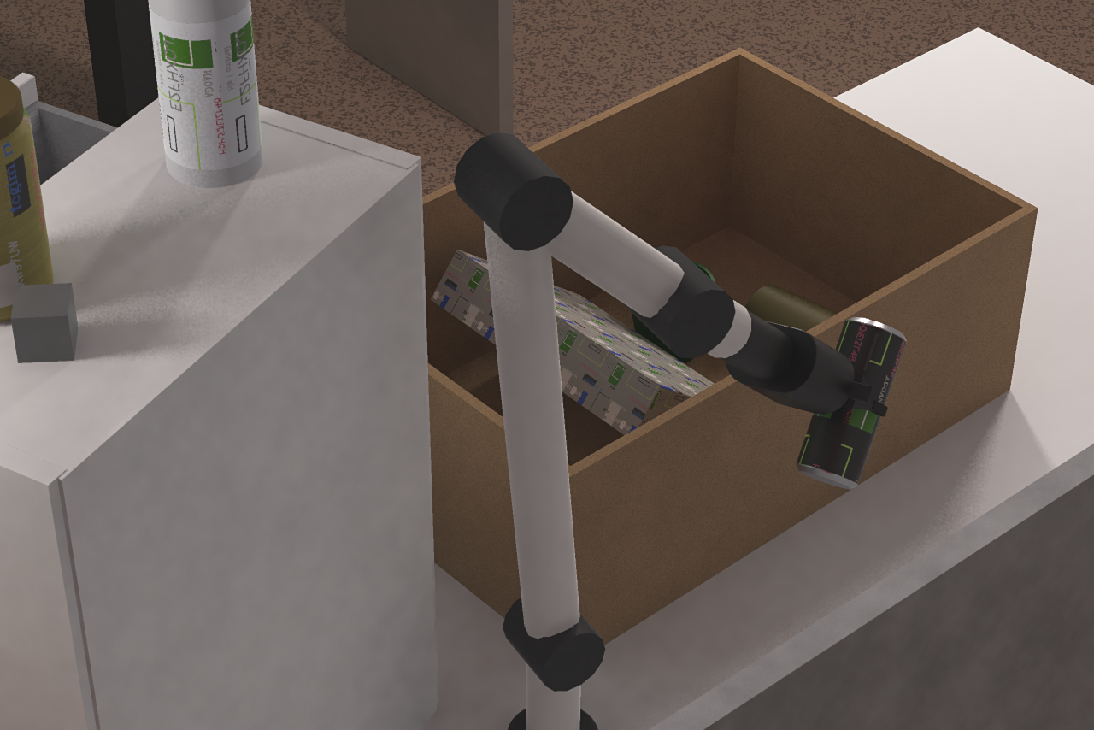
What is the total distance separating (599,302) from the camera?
2.545m

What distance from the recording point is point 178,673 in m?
1.660

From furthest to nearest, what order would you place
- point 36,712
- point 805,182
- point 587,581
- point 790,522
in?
point 805,182, point 790,522, point 587,581, point 36,712

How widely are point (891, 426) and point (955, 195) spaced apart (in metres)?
0.243

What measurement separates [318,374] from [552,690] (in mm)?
377

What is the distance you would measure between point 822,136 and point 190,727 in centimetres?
106.4

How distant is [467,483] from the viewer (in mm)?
2118

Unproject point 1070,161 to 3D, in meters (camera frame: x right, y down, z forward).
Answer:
(0.600, -0.233, 2.769)

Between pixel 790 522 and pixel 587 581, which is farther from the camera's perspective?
pixel 790 522

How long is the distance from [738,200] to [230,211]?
3.394 ft

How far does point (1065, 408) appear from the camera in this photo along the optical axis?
2.412m

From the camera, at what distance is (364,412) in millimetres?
1785

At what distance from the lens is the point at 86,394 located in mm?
1526

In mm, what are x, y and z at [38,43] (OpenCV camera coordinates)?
(-995, -630, 4731)

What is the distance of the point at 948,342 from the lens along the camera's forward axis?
230.5cm

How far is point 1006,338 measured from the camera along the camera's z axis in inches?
93.66

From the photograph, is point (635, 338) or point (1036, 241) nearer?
point (635, 338)
